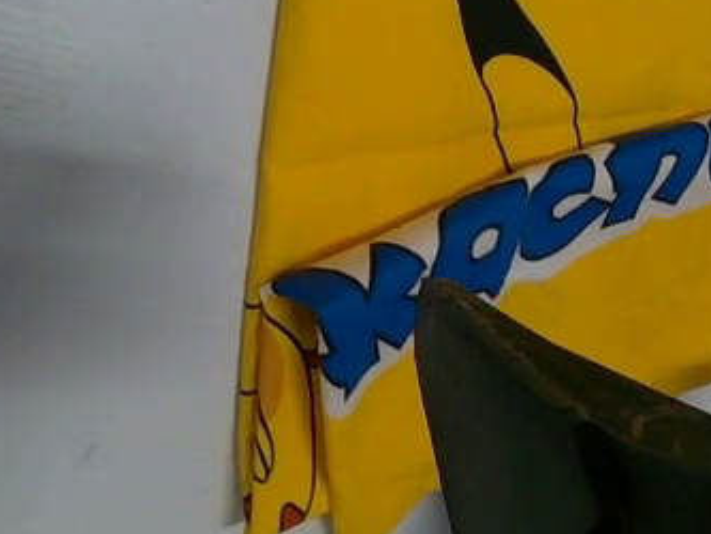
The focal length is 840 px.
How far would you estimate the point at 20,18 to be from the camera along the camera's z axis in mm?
183

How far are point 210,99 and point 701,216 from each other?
0.23 metres

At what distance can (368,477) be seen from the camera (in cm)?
31.8

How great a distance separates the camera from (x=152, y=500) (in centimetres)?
28.4

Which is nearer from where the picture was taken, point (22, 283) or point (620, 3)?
point (22, 283)

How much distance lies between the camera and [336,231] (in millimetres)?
269

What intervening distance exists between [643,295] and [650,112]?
0.08m

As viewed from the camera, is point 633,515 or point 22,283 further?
point 22,283

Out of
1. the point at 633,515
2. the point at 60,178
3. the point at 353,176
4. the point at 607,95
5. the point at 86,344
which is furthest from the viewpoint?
the point at 607,95

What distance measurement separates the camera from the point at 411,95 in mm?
260

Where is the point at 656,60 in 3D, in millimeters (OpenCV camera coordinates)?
(107, -75, 319)

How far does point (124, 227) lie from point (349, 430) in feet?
0.37

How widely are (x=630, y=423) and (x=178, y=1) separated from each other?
0.520ft

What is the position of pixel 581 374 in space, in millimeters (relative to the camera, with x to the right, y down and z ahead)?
(26, 12, 104)

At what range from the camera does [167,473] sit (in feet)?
0.92

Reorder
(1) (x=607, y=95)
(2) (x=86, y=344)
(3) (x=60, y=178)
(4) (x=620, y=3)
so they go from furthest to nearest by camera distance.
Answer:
(1) (x=607, y=95)
(4) (x=620, y=3)
(2) (x=86, y=344)
(3) (x=60, y=178)

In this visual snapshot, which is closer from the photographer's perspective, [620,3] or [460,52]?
[460,52]

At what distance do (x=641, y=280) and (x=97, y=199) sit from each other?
0.799 ft

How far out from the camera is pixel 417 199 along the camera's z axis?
0.927ft

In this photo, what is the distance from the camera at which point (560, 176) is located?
30.0 centimetres

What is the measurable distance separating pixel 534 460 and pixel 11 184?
0.501 feet

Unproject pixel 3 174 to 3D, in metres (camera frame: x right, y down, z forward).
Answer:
(-0.088, -0.023, 0.199)

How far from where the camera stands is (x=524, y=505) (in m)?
0.10
